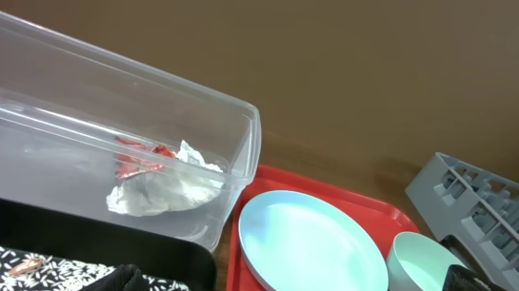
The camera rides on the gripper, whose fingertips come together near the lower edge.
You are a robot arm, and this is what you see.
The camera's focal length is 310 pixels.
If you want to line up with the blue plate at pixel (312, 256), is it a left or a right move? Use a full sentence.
To line up with the blue plate at pixel (312, 256), the gripper must shift right.
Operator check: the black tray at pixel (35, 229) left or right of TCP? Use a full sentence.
The lateral correction needed for the black tray at pixel (35, 229) is to the left.
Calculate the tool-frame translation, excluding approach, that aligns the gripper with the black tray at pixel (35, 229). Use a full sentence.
The sideways and vertical offset from the gripper's axis to the black tray at pixel (35, 229) is 0.20 m to the left and 0.07 m down.
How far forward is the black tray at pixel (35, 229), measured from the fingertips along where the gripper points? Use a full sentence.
The gripper's remaining advance to be level with the black tray at pixel (35, 229) is 0.12 m.
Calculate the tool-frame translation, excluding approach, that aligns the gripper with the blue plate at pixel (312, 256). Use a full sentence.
In the gripper's own frame, pointing the fingers straight at the blue plate at pixel (312, 256) calls for a shift of 0.02 m to the right and 0.18 m down.
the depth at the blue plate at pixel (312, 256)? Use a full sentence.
Seen from the camera, the blue plate at pixel (312, 256) lies at a depth of 0.36 m.
